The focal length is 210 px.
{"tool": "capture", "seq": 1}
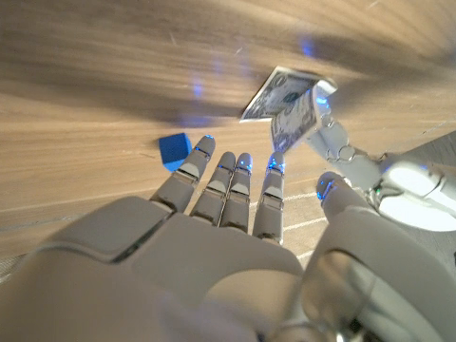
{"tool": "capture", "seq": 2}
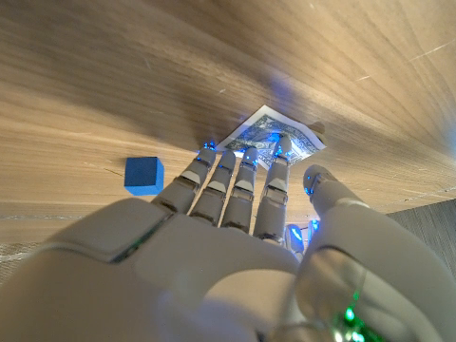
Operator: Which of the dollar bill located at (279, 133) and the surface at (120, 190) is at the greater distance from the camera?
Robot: the surface at (120, 190)
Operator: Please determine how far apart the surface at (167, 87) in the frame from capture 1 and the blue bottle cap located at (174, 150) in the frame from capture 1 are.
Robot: 6 cm
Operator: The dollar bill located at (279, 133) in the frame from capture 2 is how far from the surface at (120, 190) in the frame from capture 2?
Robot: 19 cm
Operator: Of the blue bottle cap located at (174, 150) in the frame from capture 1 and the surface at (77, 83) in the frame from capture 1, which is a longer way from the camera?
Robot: the blue bottle cap located at (174, 150) in the frame from capture 1
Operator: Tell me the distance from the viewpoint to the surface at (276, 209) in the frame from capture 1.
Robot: 11 cm
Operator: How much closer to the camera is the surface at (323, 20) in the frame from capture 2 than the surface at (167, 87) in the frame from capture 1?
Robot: 6 cm
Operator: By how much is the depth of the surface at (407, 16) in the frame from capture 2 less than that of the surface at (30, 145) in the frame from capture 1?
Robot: 9 cm
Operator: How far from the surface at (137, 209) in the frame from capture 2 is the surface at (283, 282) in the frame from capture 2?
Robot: 5 cm
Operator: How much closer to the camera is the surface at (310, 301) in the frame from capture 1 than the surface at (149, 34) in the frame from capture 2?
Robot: 4 cm
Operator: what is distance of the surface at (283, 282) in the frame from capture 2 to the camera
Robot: 6 cm
